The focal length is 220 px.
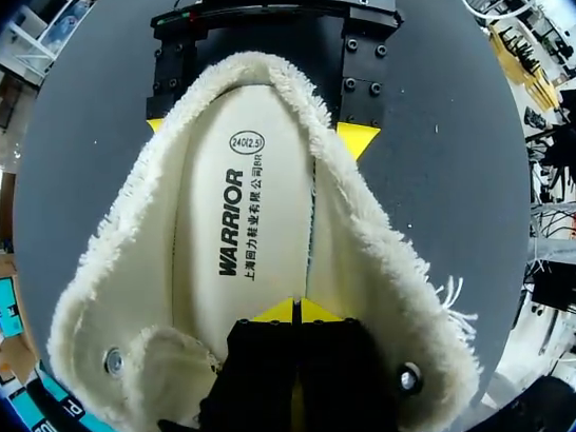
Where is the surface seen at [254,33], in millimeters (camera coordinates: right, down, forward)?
(-27, -140, 127)

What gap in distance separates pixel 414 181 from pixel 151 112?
0.16 metres

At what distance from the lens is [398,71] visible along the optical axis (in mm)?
124

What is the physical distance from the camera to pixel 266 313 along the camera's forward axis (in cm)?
9.0

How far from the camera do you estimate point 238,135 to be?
10.4 cm

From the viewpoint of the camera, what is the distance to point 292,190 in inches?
4.07

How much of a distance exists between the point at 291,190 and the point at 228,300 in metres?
0.06

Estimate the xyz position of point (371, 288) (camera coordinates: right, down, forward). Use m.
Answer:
(0.028, 0.024, 0.068)

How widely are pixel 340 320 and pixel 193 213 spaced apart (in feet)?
0.27

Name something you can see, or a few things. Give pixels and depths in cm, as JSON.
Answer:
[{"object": "insole", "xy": [242, 214], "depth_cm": 10.4}]

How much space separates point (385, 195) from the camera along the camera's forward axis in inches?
4.82

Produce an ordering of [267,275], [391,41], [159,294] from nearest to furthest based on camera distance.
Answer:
[159,294]
[267,275]
[391,41]

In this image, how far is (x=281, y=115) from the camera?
0.10 m

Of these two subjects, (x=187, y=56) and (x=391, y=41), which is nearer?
(x=187, y=56)

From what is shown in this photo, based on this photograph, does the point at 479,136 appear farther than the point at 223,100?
Yes

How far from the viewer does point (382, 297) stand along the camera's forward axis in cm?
6.2

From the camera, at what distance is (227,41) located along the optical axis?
0.416ft
